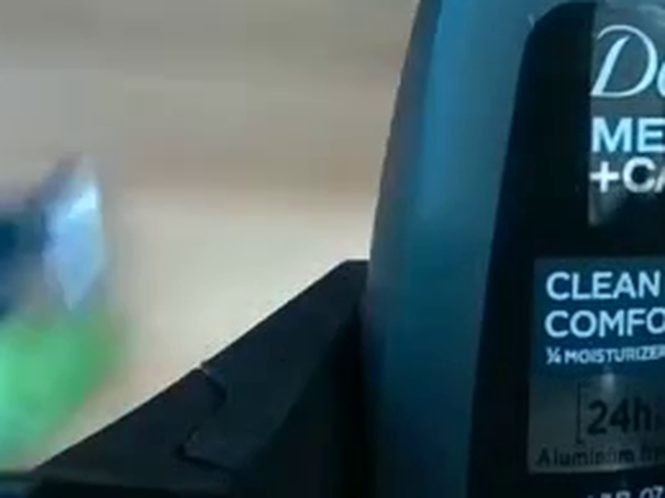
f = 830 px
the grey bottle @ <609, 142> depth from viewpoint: 2.7 inches
